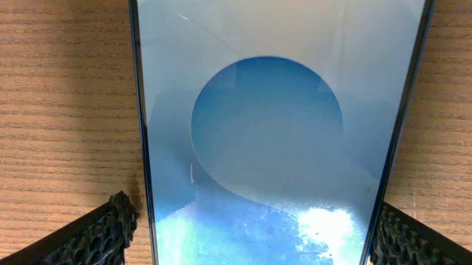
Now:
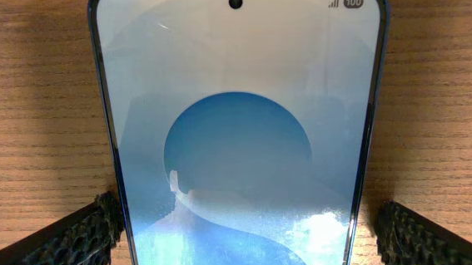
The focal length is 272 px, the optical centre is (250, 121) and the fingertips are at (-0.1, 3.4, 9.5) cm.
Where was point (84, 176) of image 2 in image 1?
[113, 165]
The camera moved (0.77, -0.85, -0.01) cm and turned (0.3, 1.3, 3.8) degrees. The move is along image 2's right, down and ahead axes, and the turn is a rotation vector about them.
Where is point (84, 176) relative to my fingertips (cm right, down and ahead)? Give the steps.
Same point in image 1: (113, 165)
Lens distortion: small
With the camera's turn undone = (113, 165) rotated by (-0.3, -1.3, -3.8) degrees = (108, 176)
Parallax in x = 108 − 84 = 24 px
Pixels from centre = 108 − 250 = -142 px
Depth = (focal length × move right − pixels from centre × move ahead) / parallax = (272 × 0.77 − (-142) × (-0.01)) / 24 = (209.44 − 1.42) / 24 = 208.02 / 24 = 8.7 cm
Right of the camera = (x − centre x) × depth / focal length = (84 − 250) × 8.7 / 272 = -5.3 cm
Down from the camera = (y − centre y) × depth / focal length = (176 − 121) × 8.7 / 272 = 1.8 cm
Offset = (right, down, depth) − fingertips = (-5.3, 1.8, 8.7) − (-0.1, 3.4, 9.5) = (-5.2, -1.6, -0.8) cm
Between the fingers? no
